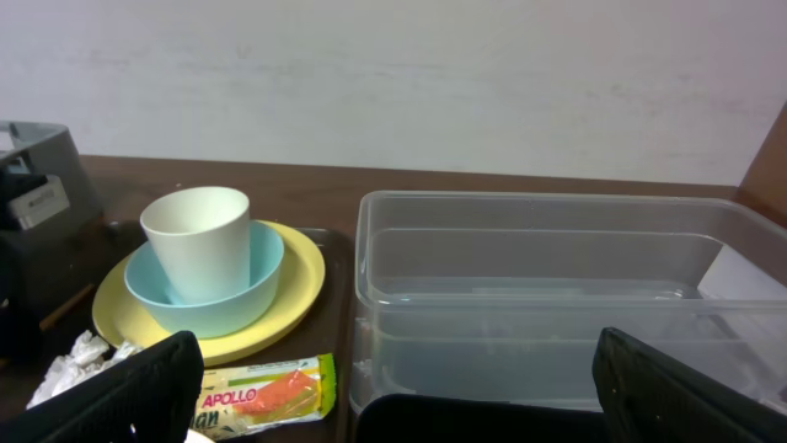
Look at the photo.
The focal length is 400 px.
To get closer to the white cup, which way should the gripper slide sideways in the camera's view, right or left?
left
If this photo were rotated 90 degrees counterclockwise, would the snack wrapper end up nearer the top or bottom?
bottom
